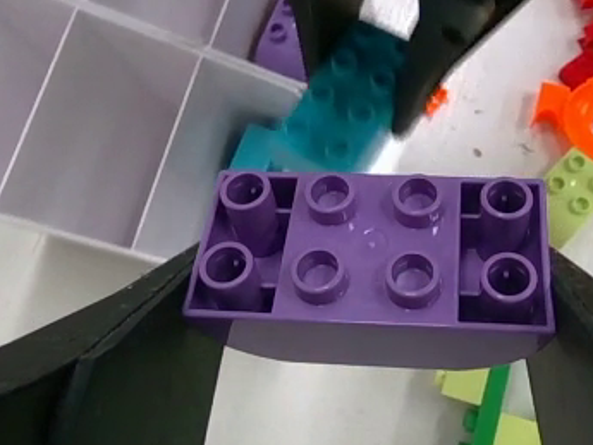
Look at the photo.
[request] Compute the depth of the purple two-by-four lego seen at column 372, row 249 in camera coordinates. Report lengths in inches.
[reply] approximately 5in
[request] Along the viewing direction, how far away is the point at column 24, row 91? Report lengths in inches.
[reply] approximately 14in
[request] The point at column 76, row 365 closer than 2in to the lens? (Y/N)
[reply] N
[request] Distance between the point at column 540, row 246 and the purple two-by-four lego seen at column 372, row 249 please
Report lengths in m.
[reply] approximately 0.03m
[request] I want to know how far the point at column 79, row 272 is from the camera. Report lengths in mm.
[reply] approximately 393mm
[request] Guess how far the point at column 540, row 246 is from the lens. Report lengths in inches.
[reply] approximately 5in
